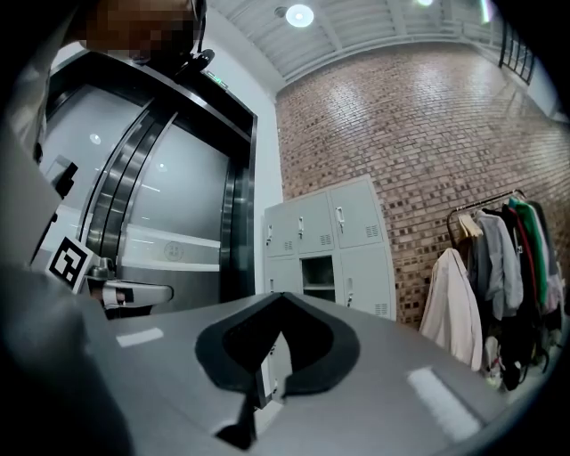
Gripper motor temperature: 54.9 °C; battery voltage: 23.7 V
<question>Which is nearer to the camera, would you say: the spot at <305, 270> or the spot at <342, 244>? Answer in a sentence.</question>
<answer>Between the spot at <305, 270> and the spot at <342, 244>, the lens is nearest to the spot at <342, 244>.</answer>
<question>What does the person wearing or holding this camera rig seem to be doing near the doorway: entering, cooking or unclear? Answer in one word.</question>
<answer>Unclear</answer>
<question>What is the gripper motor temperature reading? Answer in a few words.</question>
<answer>54.9 °C</answer>
<question>camera to the lockers @ <331, 239> distance pls
In inches, please. Answer in a sentence.</question>
<answer>The range from the camera to the lockers @ <331, 239> is 31.0 inches.</answer>
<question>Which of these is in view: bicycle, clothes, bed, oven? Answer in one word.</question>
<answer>Clothes</answer>
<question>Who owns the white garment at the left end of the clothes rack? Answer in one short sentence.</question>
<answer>The photo doesn't show who owns it.</answer>
